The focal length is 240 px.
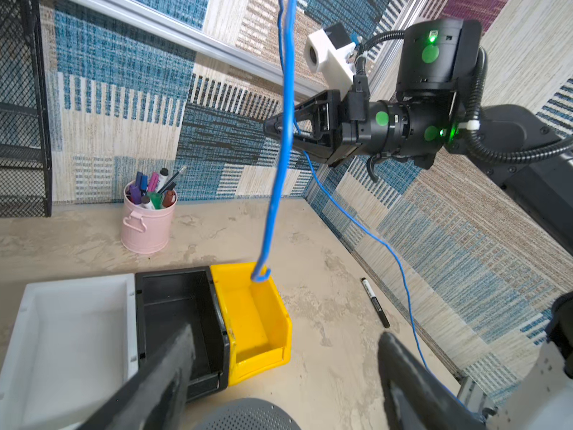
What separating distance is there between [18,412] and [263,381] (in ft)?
1.03

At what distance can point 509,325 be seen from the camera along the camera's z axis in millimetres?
604

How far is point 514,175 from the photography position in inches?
9.31

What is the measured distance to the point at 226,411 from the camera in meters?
0.32

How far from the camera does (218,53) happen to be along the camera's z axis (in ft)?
1.51

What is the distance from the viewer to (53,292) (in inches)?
12.95

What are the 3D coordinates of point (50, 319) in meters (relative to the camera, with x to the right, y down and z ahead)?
(-0.350, 0.144, 0.358)

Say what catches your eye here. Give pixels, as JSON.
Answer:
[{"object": "blue cable", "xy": [275, 186]}]

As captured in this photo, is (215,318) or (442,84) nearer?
(442,84)

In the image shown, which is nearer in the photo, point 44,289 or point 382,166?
point 44,289

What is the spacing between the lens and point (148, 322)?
16.34 inches

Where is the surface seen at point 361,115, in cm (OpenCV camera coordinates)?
(7.2, -8.9, 22.8)

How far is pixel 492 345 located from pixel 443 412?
0.80m

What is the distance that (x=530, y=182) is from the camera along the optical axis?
232mm

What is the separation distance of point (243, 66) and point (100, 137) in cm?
32.8

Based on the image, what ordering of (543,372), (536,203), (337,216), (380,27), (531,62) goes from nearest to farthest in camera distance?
(536,203)
(543,372)
(531,62)
(380,27)
(337,216)

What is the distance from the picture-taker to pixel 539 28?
0.51 meters

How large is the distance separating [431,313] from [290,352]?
0.52 metres
